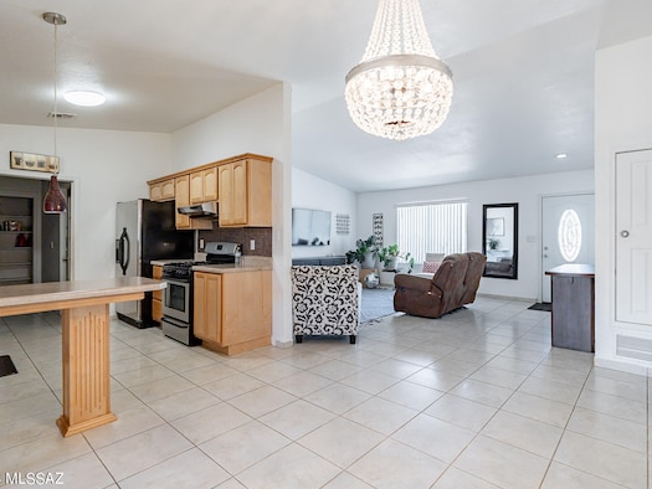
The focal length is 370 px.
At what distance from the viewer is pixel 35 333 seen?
4.90m

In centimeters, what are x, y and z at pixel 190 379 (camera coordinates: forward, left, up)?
(327, 114, -114)

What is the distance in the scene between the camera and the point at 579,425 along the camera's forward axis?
2.27 metres

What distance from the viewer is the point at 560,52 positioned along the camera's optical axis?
332 centimetres

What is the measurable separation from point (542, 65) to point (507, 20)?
1.03 m

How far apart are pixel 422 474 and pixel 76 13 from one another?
12.0ft

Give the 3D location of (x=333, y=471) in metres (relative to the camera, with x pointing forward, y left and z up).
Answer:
(1.93, -0.04, -1.17)

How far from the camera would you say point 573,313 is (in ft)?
12.4

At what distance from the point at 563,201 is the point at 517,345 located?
3842 mm

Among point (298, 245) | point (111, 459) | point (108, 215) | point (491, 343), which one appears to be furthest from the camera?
point (298, 245)

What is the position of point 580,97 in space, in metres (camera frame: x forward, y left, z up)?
(4.09, -2.98, 1.72)

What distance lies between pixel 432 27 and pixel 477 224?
536 cm

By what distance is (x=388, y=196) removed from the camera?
30.6ft

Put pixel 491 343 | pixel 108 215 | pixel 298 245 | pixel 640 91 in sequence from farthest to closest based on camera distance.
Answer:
pixel 298 245
pixel 108 215
pixel 491 343
pixel 640 91

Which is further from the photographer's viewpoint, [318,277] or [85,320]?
[318,277]

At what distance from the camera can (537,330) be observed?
15.2 ft

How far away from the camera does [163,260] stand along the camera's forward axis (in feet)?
17.6

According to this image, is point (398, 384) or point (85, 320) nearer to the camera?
point (85, 320)

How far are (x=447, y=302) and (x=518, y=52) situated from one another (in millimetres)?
3381

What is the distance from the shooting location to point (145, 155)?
233 inches

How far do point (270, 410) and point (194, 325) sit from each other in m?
1.91

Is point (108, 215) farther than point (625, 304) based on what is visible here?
Yes

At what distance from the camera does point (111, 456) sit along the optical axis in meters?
2.15
